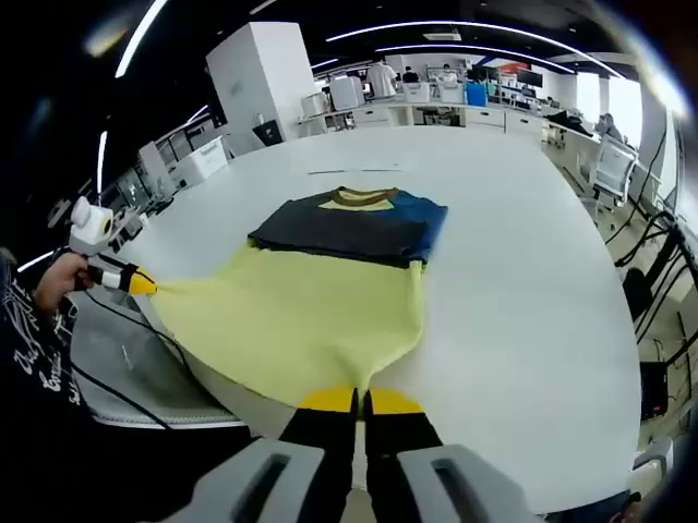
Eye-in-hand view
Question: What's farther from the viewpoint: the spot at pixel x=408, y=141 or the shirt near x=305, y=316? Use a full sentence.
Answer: Between the shirt near x=305, y=316 and the spot at pixel x=408, y=141, the one that lies farther from the camera is the spot at pixel x=408, y=141.

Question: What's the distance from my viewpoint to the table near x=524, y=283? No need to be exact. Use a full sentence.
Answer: In this image, the depth of the table near x=524, y=283 is roughly 0.23 meters.

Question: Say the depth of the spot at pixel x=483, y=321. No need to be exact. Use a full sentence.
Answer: The spot at pixel x=483, y=321 lies at roughly 0.21 meters from the camera.

